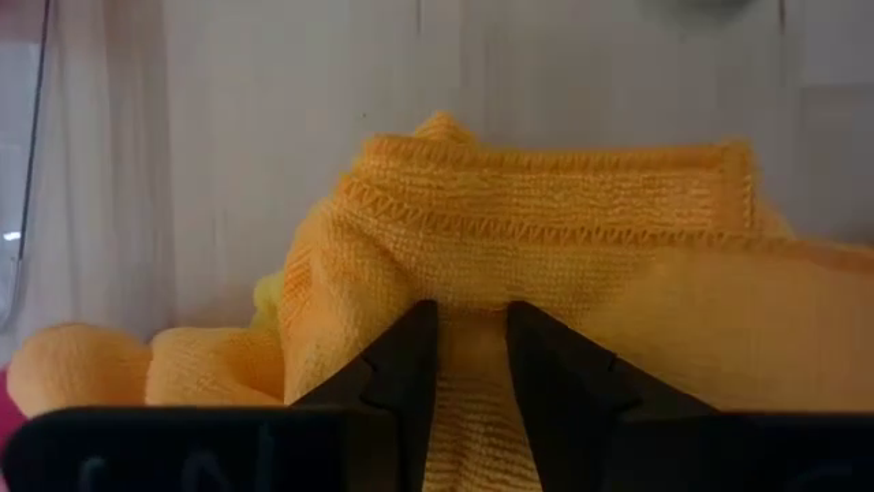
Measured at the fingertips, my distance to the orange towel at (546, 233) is 2.8 cm.
